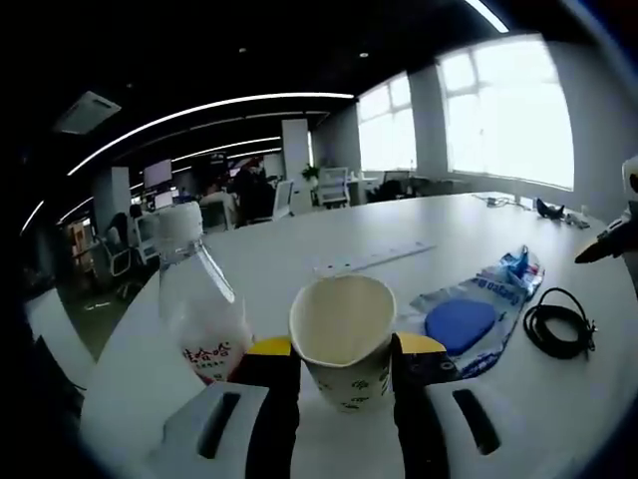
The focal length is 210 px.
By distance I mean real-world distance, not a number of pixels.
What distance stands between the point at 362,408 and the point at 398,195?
2.68m

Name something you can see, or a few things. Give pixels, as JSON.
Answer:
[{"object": "paper cup", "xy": [344, 341]}, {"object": "coiled cable", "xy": [558, 322]}]

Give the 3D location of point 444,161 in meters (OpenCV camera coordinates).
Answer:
(1.423, -1.155, 2.465)

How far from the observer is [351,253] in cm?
46.6

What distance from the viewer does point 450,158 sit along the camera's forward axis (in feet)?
7.75

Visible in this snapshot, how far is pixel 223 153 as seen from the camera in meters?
2.63

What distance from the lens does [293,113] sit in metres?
4.62

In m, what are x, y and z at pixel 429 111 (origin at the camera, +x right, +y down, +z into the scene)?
(1.281, -1.926, 2.380)

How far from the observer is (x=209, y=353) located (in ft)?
0.29

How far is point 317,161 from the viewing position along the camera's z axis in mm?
5795

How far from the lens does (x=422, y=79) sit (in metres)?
2.22

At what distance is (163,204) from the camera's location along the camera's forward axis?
2.23m

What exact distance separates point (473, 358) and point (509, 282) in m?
0.16

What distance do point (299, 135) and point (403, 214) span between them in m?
5.38

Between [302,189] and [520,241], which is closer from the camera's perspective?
[520,241]

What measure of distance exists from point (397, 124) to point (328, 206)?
1.87 metres

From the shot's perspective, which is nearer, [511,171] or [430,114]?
[511,171]

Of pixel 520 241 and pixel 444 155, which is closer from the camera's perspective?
pixel 520 241
